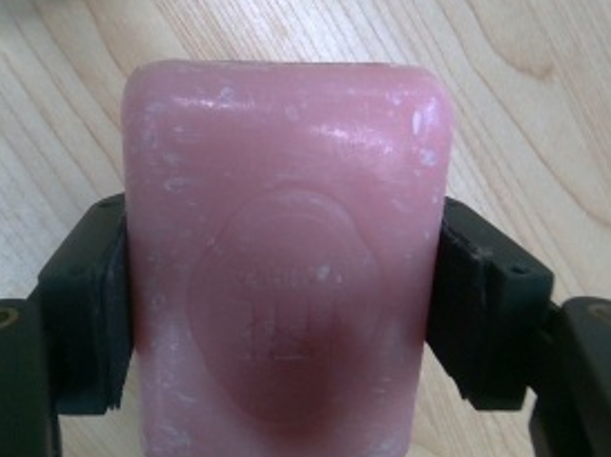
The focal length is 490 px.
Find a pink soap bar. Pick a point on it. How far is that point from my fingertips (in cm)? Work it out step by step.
Where the fingertips would meet: at (285, 239), depth ≈ 11.2 cm
Pink soap bar: at (288, 154), depth ≈ 6.5 cm
Forward = object depth - fingertip depth = 6.5 - 11.2 = -4.7 cm
Right of the fingertips ≈ -0.3 cm
Down from the fingertips ≈ -1.4 cm
Straight-line distance = sqrt(forward^2 + right^2 + down^2) = sqrt((-4.7)^2 + (-0.3)^2 + (-1.4)^2) = 4.9 cm
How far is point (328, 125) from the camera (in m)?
0.06
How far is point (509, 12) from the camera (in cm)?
14.8
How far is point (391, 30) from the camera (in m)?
0.15
